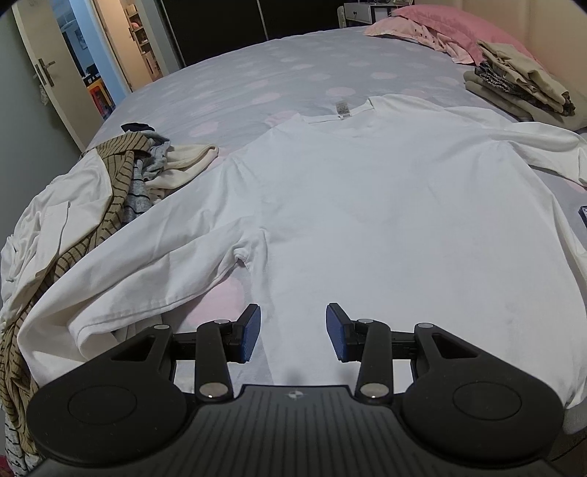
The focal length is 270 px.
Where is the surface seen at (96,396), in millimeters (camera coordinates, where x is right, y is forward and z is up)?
(-50, 47, -40)

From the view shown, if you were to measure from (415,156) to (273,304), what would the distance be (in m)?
0.30

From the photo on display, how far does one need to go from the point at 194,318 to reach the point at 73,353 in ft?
0.47

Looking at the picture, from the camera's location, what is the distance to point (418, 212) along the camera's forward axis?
308 mm

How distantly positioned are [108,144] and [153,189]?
0.447 ft

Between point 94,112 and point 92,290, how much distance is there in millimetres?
2380

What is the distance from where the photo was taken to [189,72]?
1.08 metres

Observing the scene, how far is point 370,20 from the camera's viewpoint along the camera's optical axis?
52.33 inches

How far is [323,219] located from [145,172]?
0.28m

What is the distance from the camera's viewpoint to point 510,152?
0.35m

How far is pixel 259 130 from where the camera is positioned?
0.51m

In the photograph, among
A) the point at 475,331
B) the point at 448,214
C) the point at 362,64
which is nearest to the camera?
the point at 475,331

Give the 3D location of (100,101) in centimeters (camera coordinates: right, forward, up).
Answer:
(-255.1, 260.6, 182.3)

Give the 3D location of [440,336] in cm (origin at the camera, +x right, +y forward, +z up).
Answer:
(5.4, 8.5, -3.6)

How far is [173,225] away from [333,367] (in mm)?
239

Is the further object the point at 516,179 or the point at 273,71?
the point at 273,71

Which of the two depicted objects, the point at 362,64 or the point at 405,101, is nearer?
the point at 405,101

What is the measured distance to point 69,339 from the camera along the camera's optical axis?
16.5 centimetres

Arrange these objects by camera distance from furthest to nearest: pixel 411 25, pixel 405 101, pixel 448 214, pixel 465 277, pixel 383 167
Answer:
1. pixel 411 25
2. pixel 405 101
3. pixel 383 167
4. pixel 448 214
5. pixel 465 277

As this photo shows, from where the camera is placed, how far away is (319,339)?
242 mm

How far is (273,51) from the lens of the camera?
98.8 centimetres

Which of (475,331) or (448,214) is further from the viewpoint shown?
(448,214)

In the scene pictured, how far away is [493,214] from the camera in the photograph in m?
0.29
